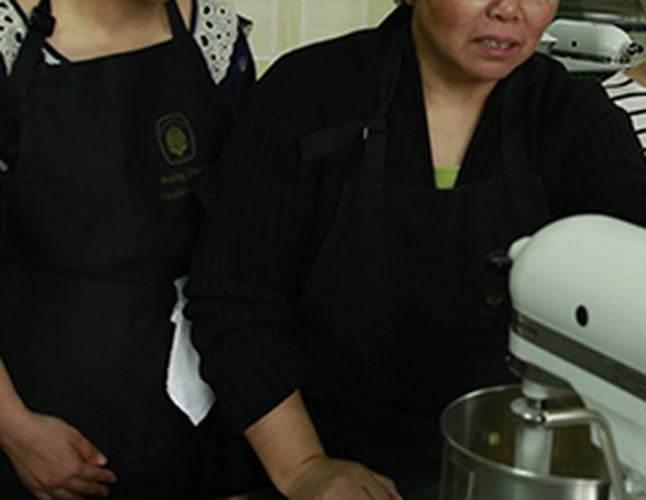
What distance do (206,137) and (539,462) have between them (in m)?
0.88

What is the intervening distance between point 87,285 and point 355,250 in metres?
0.42

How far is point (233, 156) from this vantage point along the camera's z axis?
152cm

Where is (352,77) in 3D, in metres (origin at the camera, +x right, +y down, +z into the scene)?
(0.04, -0.23, 1.54)

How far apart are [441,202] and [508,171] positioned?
0.33 feet

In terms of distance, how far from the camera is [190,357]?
5.57 ft

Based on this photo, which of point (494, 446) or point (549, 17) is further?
point (549, 17)

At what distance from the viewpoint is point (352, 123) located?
1.50 m

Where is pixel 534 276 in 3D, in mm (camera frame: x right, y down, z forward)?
(165, 20, 935)

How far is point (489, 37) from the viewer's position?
1.43 metres

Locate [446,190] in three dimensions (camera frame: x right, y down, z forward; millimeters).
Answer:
(156, -76, 1504)

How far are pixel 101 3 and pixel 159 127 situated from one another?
0.20 m

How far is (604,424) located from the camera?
888mm

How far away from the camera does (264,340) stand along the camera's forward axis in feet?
4.73

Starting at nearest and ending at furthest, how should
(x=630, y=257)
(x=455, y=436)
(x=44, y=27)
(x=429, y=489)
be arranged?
(x=630, y=257)
(x=455, y=436)
(x=429, y=489)
(x=44, y=27)

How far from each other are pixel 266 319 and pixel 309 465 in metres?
0.19

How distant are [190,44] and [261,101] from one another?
292mm

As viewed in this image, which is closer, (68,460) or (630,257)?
(630,257)

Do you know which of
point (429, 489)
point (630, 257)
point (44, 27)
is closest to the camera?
point (630, 257)

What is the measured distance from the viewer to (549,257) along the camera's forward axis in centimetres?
93

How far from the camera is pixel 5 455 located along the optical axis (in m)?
1.70

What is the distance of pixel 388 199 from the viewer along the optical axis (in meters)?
1.49

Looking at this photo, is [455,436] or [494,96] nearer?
[455,436]
